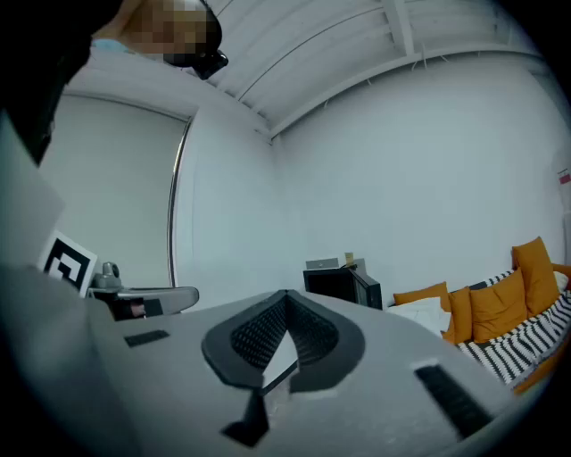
### Tell me whether the spot at (349, 245) is closer to the camera than the spot at (318, 164). Answer in JSON.
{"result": true}

### How much further away from here is the spot at (249, 145) than the spot at (172, 257) in centimetres? Answer in JSON.
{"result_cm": 68.3}

### what is distance between the spot at (318, 303) and the spot at (300, 170)
(Unit: centimetres) Answer in JSON.
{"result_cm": 158.0}

### Say which is nearer to the lens: the spot at (318, 303) or the fridge seen at (338, 283). Answer in JSON.
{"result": "spot at (318, 303)"}

### What's the camera depth reading for the spot at (345, 236) in centimetres? Answer in JSON.
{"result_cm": 112.1}

### Distance of the spot at (349, 245) relative to the fridge seen at (338, 283) in centimetres? Answer in JSON.
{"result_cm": 40.2}

### camera to the spot at (300, 170) distance pls
(Unit: centimetres) Answer in JSON.
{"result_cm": 149.3}

